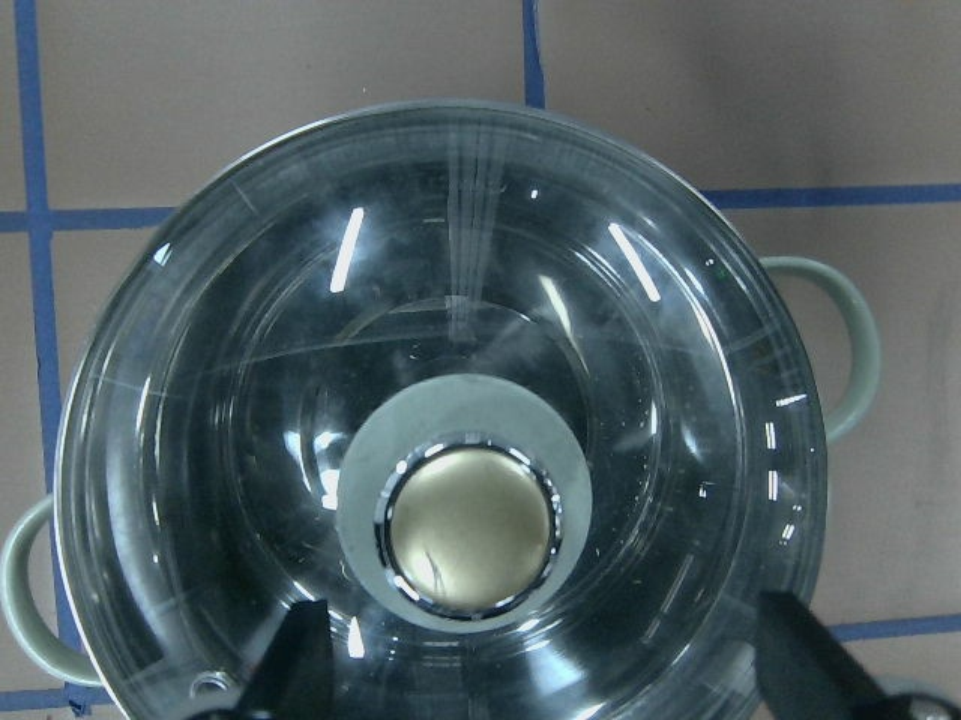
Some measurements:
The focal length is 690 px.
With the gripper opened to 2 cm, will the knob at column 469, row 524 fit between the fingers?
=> no
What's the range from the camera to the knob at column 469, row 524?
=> 160 mm
